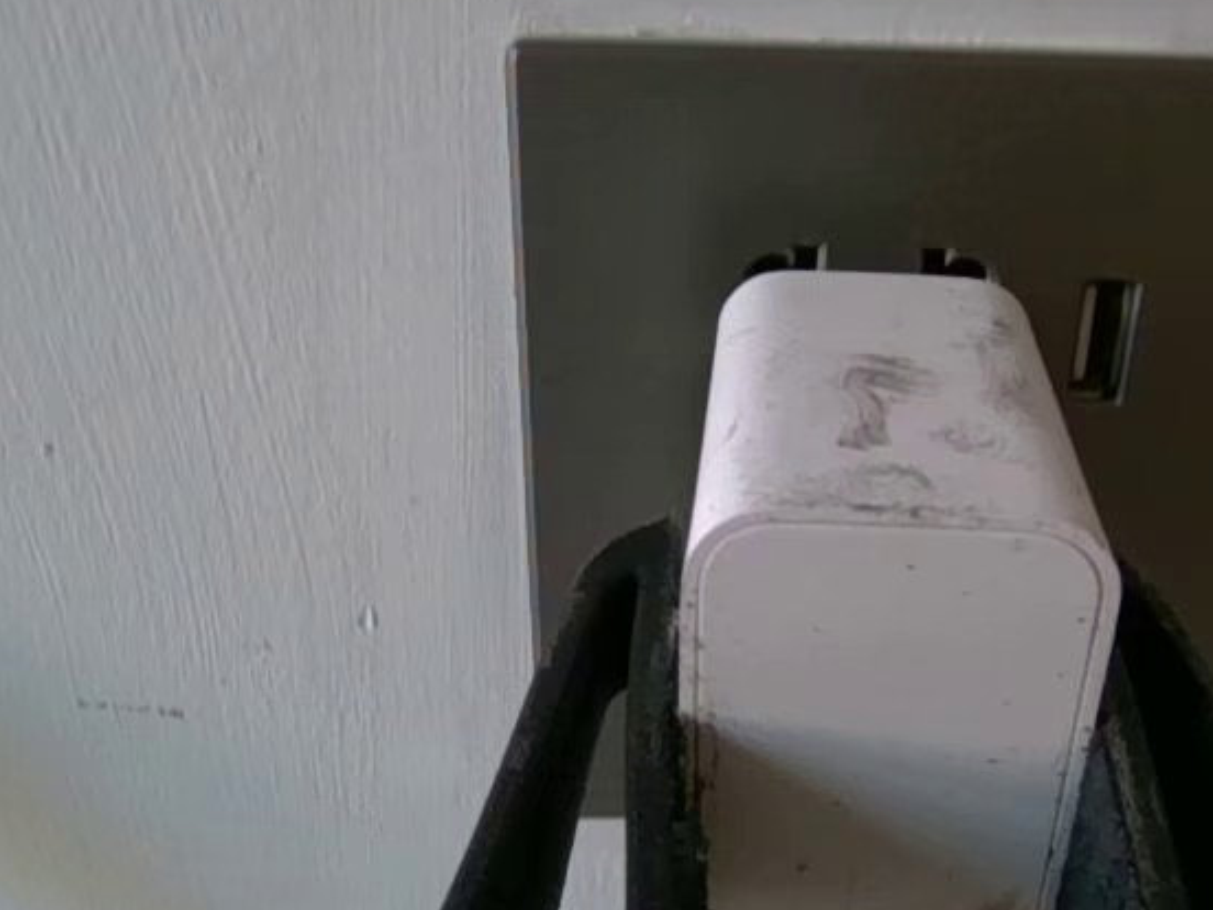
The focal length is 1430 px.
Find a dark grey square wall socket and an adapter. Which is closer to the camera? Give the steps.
Dark grey square wall socket: at (1148, 185), depth ≈ 14.0 cm
Adapter: at (895, 631), depth ≈ 9.9 cm
Comparison: 9.9 < 14.0
Closer to the camera: adapter
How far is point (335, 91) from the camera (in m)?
0.141
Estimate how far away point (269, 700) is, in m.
0.175
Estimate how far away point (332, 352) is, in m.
0.154
